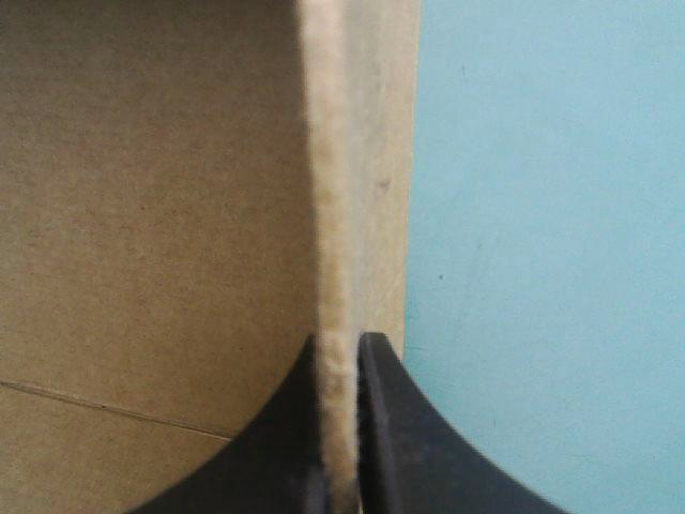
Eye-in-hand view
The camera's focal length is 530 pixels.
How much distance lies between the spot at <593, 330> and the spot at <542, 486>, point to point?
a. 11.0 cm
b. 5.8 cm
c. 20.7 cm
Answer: a
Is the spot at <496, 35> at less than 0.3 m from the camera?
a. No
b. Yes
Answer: a
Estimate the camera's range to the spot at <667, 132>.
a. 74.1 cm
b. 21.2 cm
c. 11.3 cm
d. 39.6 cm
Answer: d
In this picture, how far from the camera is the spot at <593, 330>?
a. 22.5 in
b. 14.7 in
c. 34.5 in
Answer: b
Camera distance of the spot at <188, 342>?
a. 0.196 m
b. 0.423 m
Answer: a
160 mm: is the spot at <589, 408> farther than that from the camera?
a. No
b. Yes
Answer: b
